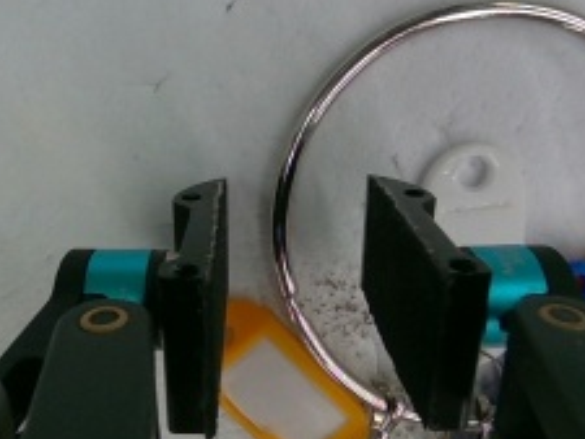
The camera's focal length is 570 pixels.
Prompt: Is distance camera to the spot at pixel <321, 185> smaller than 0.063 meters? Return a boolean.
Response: False

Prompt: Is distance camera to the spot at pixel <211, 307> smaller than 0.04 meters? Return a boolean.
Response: False

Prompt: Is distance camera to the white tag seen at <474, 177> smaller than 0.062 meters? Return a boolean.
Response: False

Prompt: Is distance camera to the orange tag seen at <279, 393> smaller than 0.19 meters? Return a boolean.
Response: True

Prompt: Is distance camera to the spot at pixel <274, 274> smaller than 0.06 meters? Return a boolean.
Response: False

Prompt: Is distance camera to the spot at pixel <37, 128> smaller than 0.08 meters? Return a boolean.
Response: False

